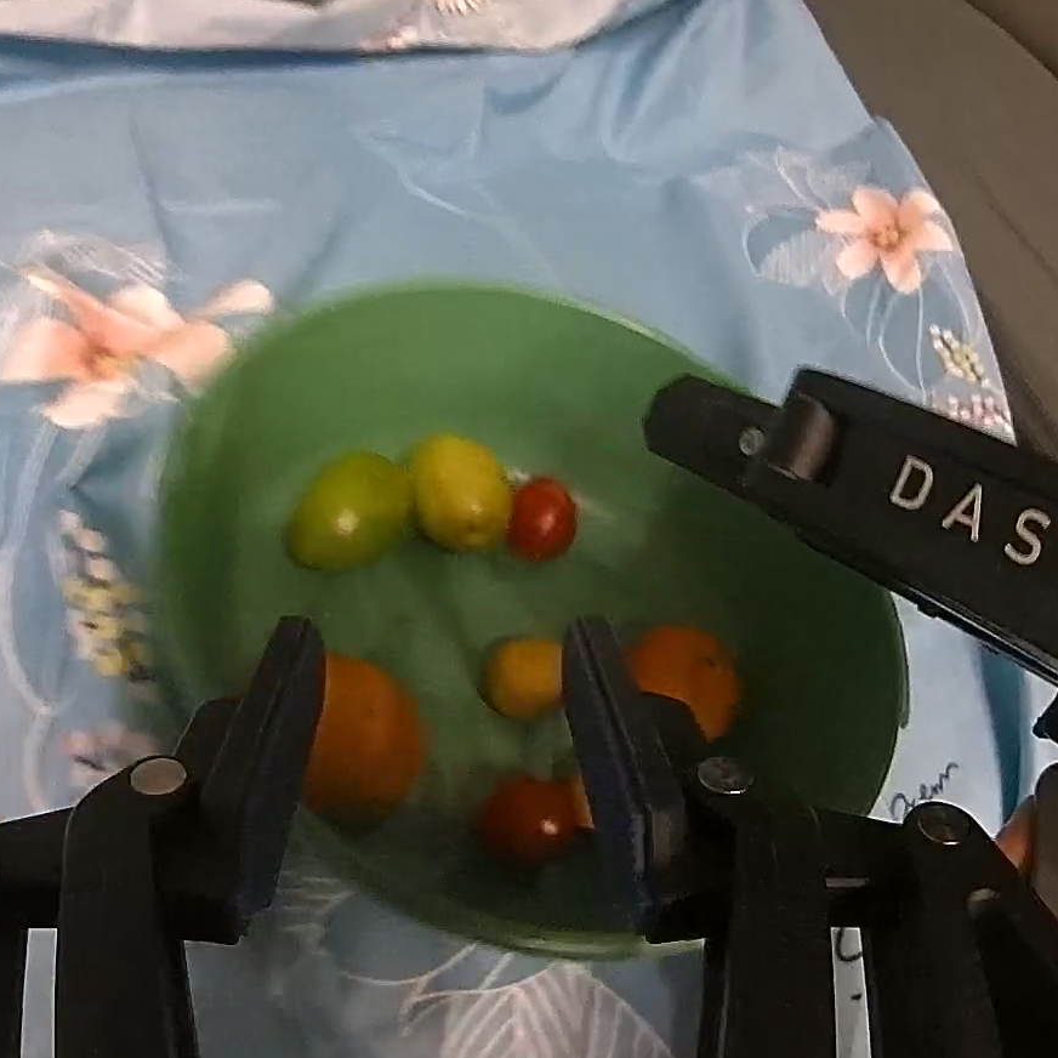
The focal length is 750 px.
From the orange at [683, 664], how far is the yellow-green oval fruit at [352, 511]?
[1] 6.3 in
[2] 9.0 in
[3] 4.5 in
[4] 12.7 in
3

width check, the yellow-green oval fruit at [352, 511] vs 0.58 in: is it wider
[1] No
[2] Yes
2

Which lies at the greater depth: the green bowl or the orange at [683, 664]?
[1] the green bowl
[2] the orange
1

